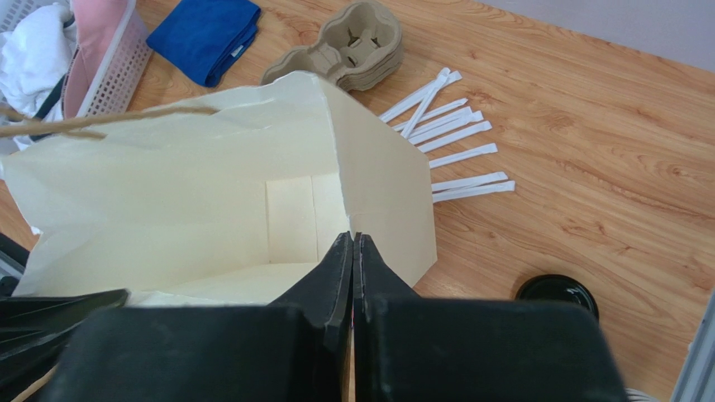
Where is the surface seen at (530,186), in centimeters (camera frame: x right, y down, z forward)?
(25.1, -1.9, 50.6)

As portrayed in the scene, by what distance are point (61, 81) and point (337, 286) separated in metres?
0.72

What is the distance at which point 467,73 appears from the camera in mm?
553

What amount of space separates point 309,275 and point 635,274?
53.1 centimetres

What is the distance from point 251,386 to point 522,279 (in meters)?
0.52

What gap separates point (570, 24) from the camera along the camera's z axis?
1.741ft

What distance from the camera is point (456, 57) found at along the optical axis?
1.842 feet

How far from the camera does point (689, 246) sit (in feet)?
1.50

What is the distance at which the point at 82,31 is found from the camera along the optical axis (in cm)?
52.7

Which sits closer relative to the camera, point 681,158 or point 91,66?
point 681,158

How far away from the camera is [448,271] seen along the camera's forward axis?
504 mm

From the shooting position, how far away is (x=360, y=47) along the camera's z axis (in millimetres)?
539

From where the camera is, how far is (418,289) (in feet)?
1.66

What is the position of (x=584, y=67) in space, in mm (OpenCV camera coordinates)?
(339, -194, 524)

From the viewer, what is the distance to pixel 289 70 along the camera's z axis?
1.723ft

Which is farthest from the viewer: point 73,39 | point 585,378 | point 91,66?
point 73,39

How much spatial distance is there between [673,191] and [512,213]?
206 mm

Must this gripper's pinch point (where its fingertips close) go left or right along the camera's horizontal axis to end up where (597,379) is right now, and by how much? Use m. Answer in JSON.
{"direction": "right", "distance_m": 0.021}

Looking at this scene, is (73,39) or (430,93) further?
(73,39)

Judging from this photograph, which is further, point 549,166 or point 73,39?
point 73,39

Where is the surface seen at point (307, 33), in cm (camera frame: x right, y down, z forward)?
(-7.8, -28.5, 61.7)

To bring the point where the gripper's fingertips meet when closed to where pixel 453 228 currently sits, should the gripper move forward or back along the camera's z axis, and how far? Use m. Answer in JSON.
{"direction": "forward", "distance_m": 0.364}

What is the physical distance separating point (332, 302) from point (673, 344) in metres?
0.56

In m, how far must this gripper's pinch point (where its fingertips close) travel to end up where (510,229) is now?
0.41

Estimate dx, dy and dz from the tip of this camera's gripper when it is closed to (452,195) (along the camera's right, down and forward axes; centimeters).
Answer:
(14.4, -2.4, 36.9)

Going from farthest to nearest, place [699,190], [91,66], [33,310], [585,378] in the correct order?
[91,66]
[699,190]
[33,310]
[585,378]

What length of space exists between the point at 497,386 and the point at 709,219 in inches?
24.40
